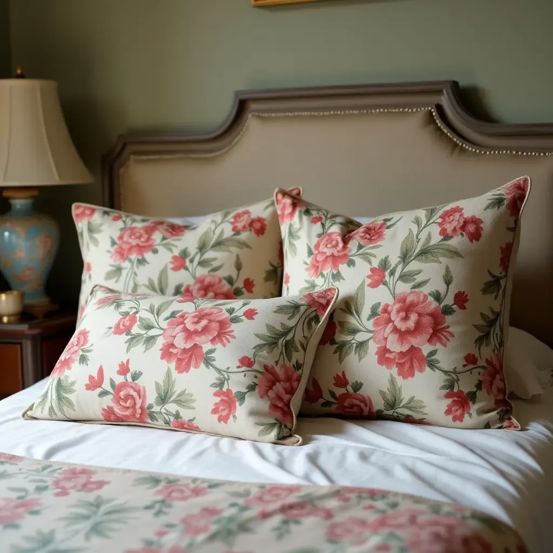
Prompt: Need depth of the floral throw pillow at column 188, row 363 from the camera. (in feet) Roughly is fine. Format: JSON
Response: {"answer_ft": 7}

